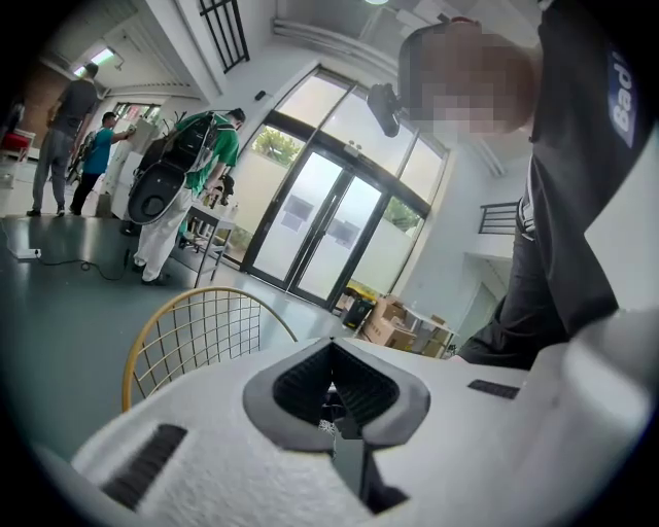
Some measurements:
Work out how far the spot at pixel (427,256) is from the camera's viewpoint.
2.47 meters
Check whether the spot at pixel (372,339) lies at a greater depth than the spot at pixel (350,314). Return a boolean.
false
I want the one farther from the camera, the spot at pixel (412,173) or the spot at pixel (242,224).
the spot at pixel (412,173)
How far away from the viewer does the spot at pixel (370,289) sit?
2.69 meters
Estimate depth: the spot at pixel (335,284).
2.59 meters
